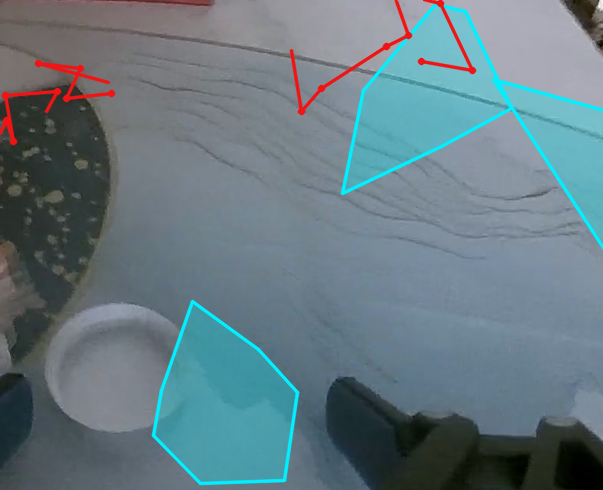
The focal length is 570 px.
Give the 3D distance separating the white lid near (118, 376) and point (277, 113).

The distance separating the white lid near (118, 376) and point (277, 113) is roughly 14.3 cm.

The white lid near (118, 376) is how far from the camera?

The camera is separated from the white lid near (118, 376) by 15.9 cm.

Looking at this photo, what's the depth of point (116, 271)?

The camera sees point (116, 271) at a depth of 18.3 cm.

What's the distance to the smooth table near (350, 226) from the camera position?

The picture puts the smooth table near (350, 226) at a depth of 21.8 cm.

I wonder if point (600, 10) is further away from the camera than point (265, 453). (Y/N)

Y

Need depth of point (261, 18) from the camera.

Measured from the camera, point (261, 18) is 31.2 cm away.

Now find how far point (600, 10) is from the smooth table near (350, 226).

The actual distance between the smooth table near (350, 226) and point (600, 10) is close to 306.0 cm.

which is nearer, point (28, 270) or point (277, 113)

Comparing how far point (28, 270) and point (277, 113) are from the camera, the nearer is point (28, 270).

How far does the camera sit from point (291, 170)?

Point (291, 170) appears at a camera distance of 23.1 cm.

